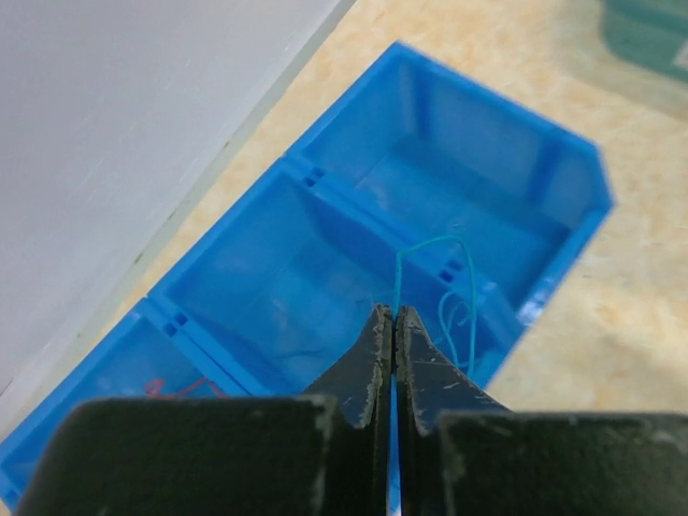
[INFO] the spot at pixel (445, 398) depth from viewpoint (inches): 3.0
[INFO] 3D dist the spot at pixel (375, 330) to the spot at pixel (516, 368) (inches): 12.7
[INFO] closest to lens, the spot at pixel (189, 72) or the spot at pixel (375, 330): spot at pixel (375, 330)
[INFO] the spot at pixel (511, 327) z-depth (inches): 13.4
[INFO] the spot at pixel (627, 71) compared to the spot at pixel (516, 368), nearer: spot at pixel (516, 368)
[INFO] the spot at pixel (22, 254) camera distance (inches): 17.1
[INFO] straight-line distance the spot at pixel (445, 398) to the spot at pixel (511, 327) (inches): 11.3
